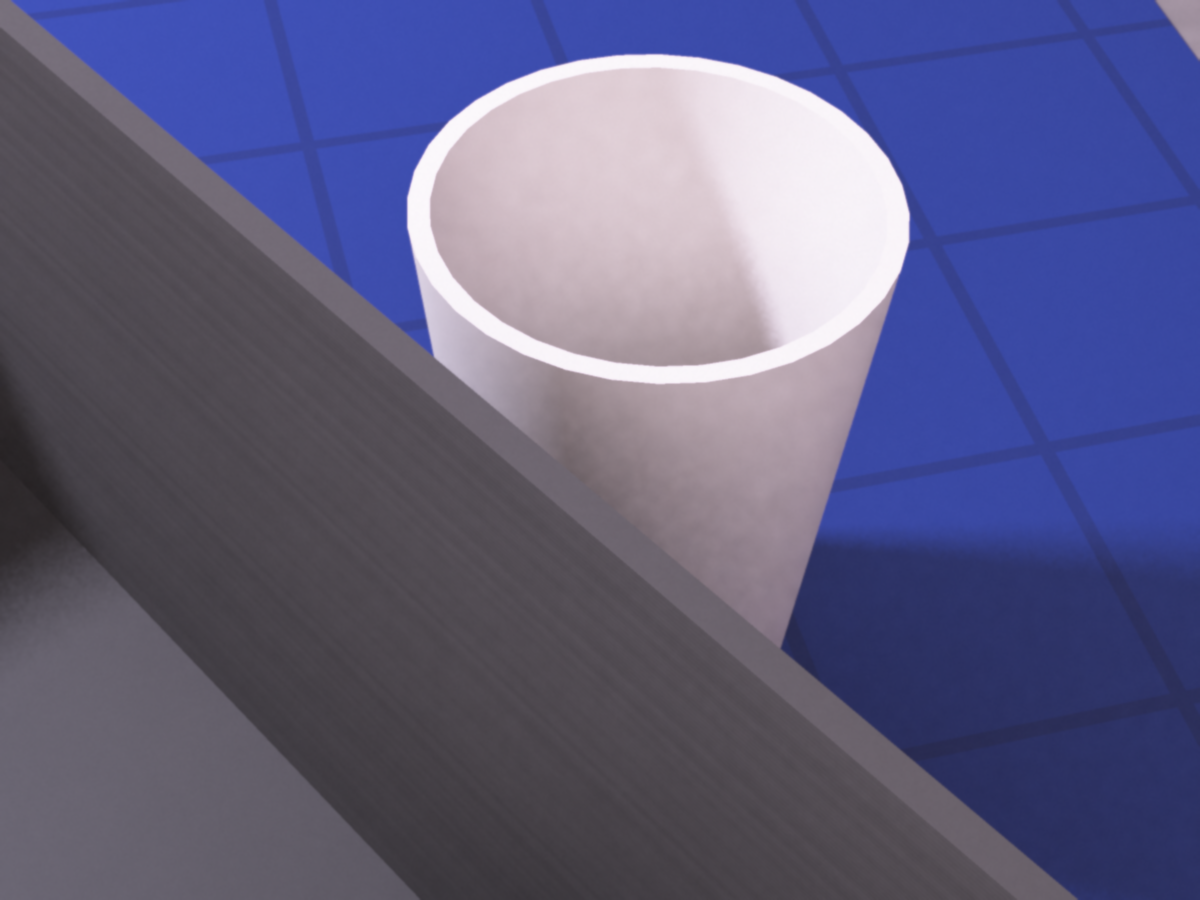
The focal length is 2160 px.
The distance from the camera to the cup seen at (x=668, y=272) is 13.6 inches.
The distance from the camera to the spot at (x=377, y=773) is 12.5 inches.
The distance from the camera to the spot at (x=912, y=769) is 8.2 inches.
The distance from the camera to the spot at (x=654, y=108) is 12.9 inches.
